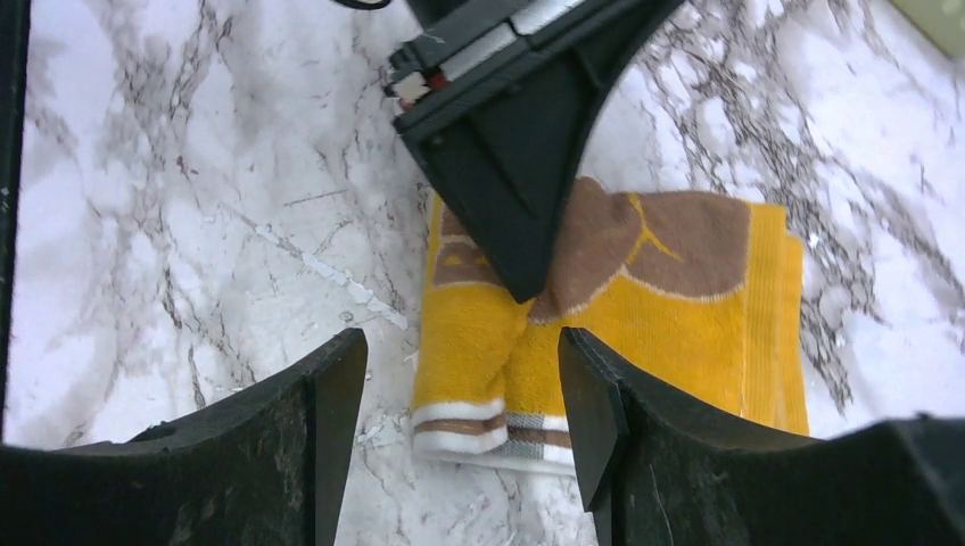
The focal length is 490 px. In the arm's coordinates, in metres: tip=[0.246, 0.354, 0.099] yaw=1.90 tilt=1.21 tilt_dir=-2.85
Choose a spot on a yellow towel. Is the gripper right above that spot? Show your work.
Yellow towel: at (683, 330)
Where the gripper would land: (457, 362)
Gap right in the image ≈ 0.106 m
Gap up in the image ≈ 0.019 m
Image right, in the arm's axes = (cos(yaw), sin(yaw)) = (cos(1.90), sin(1.90)) = (-0.323, 0.946)
Image up, in the arm's axes = (-sin(yaw), cos(yaw)) = (-0.946, -0.323)
Move = gap right × image right + gap up × image up = 0.106 × (-0.323, 0.946) + 0.019 × (-0.946, -0.323) = (-0.052, 0.094) m
New position = tip + move = (0.246, 0.354) + (-0.052, 0.094) = (0.194, 0.448) m
Length of the move = √((-0.052)² + 0.094²) = 0.107 m
Lined up (within 0.02 m)? 0.107 ≥ 0.02, so no
